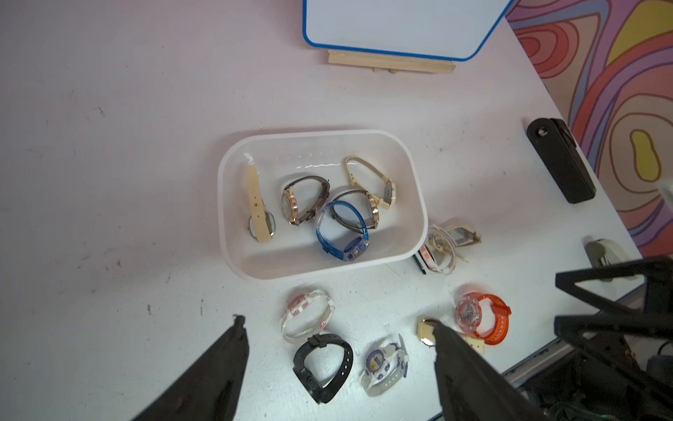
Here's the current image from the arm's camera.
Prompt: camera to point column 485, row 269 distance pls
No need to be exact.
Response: I'd estimate 0.37 metres.

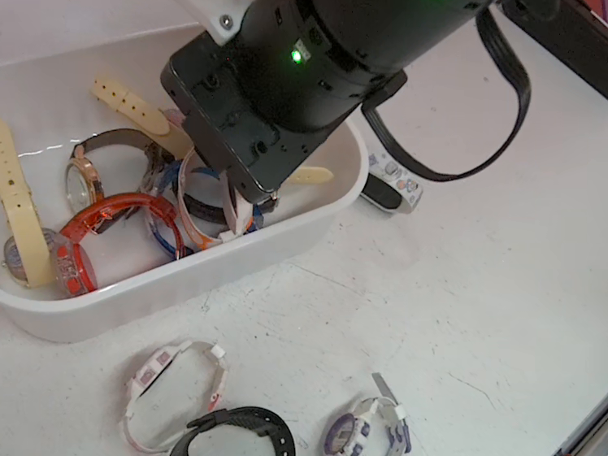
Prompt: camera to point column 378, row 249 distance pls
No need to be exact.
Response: I'd estimate 0.40 metres.

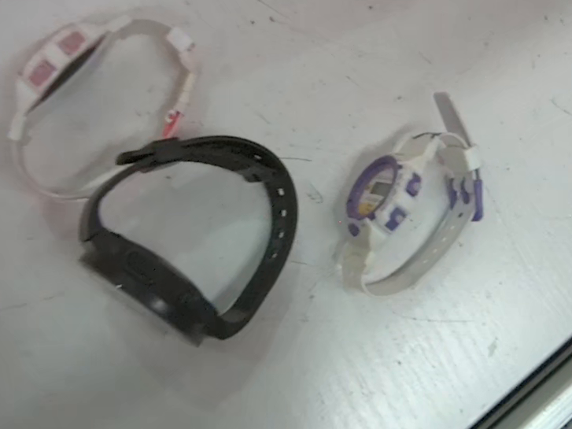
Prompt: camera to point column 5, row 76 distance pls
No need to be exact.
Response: I'd estimate 0.19 metres.

